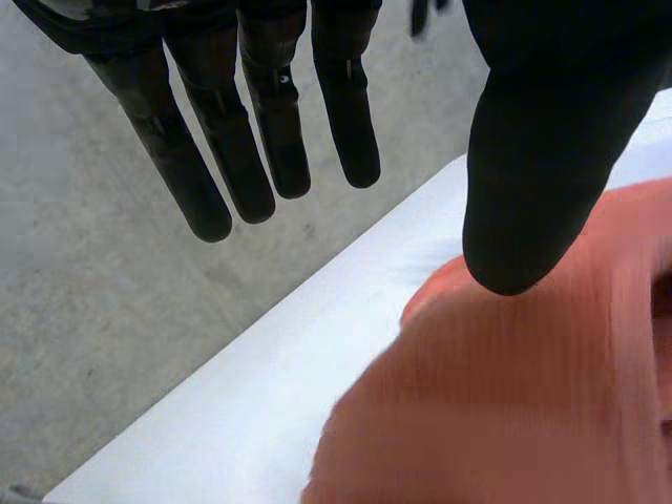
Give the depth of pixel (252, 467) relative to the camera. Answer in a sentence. Looking through the camera, pixel (252, 467) is about 14.4 in away.
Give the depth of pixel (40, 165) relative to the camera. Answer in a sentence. Looking through the camera, pixel (40, 165) is about 22.7 in away.
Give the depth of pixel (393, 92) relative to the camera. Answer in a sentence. Looking through the camera, pixel (393, 92) is about 34.9 in away.
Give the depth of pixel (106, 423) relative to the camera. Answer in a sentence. Looking through the camera, pixel (106, 423) is about 24.1 in away.
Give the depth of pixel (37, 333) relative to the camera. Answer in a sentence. Looking through the camera, pixel (37, 333) is about 22.5 in away.
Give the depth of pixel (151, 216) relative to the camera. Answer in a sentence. Looking through the camera, pixel (151, 216) is about 25.5 in away.
